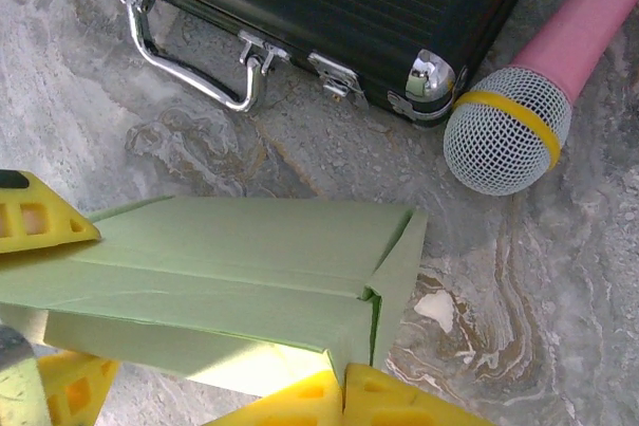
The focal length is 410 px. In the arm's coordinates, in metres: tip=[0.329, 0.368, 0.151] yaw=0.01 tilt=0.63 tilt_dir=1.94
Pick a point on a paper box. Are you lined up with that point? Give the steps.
Paper box: pixel (247, 296)
Going straight down, the gripper lands at: (403, 333)
Gap right in the image ≈ -0.026 m
Gap up in the image ≈ 0.021 m
Image right, in the arm's axes = (cos(yaw), sin(yaw)) = (cos(0.01), sin(0.01)) = (1.000, 0.010)
Image up, in the arm's axes = (-sin(yaw), cos(yaw)) = (-0.010, 1.000)
Move = gap right * image right + gap up * image up = -0.026 * (1.000, 0.010) + 0.021 * (-0.010, 1.000) = (-0.026, 0.021) m
Goal = tip + move = (0.329, 0.368) + (-0.026, 0.021) = (0.303, 0.389) m
Length of the move = sqrt((-0.026)^2 + 0.021^2) = 0.033 m
Lined up (within 0.02 m)? 0.033 >= 0.02, so no
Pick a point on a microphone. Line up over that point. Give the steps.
Microphone: pixel (505, 135)
Going straight down, the gripper lands at: (403, 333)
Gap right in the image ≈ 0.050 m
Gap up in the image ≈ 0.084 m
Image right, in the arm's axes = (cos(yaw), sin(yaw)) = (cos(0.01), sin(0.01)) = (1.000, 0.010)
Image up, in the arm's axes = (-sin(yaw), cos(yaw)) = (-0.010, 1.000)
Move = gap right * image right + gap up * image up = 0.050 * (1.000, 0.010) + 0.084 * (-0.010, 1.000) = (0.049, 0.085) m
Goal = tip + move = (0.329, 0.368) + (0.049, 0.085) = (0.378, 0.453) m
Length of the move = sqrt(0.049^2 + 0.085^2) = 0.098 m
Lined up before moving (within 0.02 m)? 0.098 >= 0.02, so no
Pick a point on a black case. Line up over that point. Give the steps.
Black case: pixel (397, 45)
Going straight down, the gripper lands at: (403, 333)
Gap right in the image ≈ 0.009 m
Gap up in the image ≈ 0.119 m
Image right, in the arm's axes = (cos(yaw), sin(yaw)) = (cos(0.01), sin(0.01)) = (1.000, 0.010)
Image up, in the arm's axes = (-sin(yaw), cos(yaw)) = (-0.010, 1.000)
Move = gap right * image right + gap up * image up = 0.009 * (1.000, 0.010) + 0.119 * (-0.010, 1.000) = (0.008, 0.119) m
Goal = tip + move = (0.329, 0.368) + (0.008, 0.119) = (0.337, 0.487) m
Length of the move = sqrt(0.008^2 + 0.119^2) = 0.119 m
Lined up before moving (within 0.02 m)? 0.119 >= 0.02, so no
